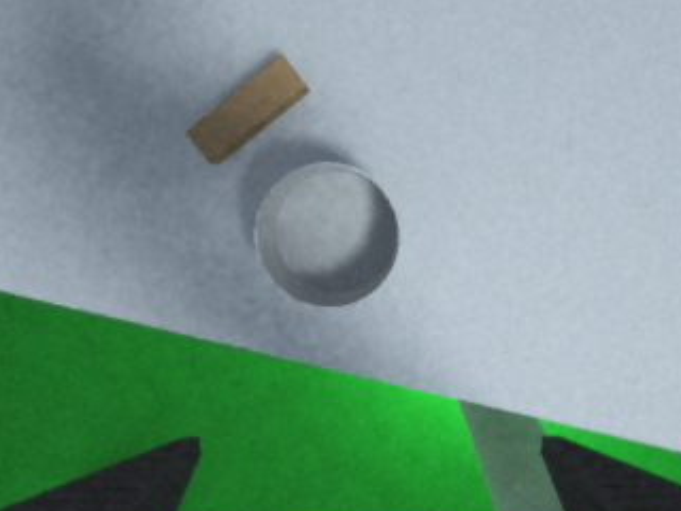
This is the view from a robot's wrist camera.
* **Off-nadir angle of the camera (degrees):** 8
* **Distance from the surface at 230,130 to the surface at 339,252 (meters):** 0.103
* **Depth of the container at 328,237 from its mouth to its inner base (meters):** 0.046
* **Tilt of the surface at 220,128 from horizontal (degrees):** 0
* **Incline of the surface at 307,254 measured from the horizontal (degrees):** 0
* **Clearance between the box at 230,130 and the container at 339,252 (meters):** 0.040
